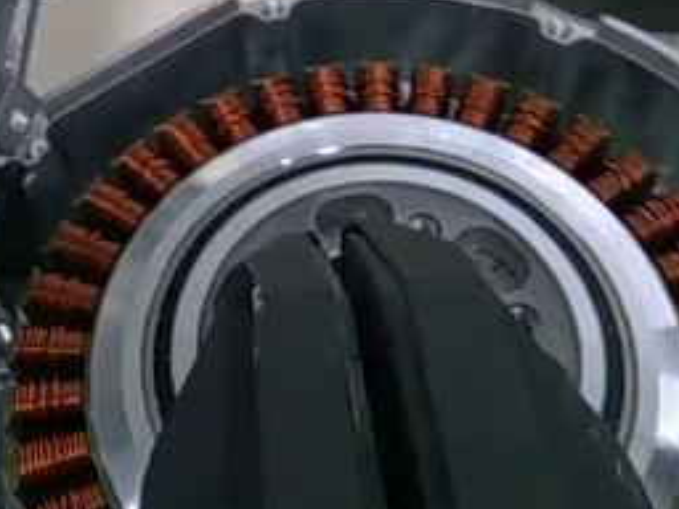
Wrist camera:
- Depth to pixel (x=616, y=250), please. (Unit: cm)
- 11.4 centimeters.
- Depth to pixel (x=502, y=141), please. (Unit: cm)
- 11.9 centimeters.
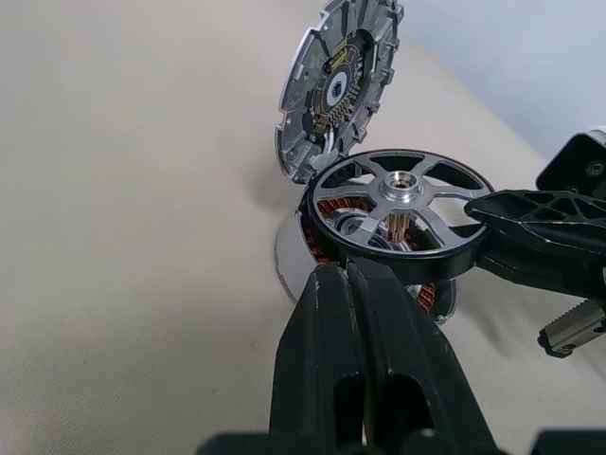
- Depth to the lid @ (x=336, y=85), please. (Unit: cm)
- 16.4 centimeters.
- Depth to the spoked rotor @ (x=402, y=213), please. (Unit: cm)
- 15.4 centimeters.
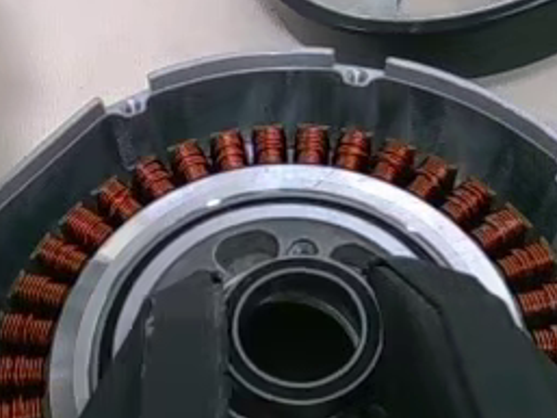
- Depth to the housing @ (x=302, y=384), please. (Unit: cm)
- 10.0 centimeters.
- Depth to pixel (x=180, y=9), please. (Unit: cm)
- 16.8 centimeters.
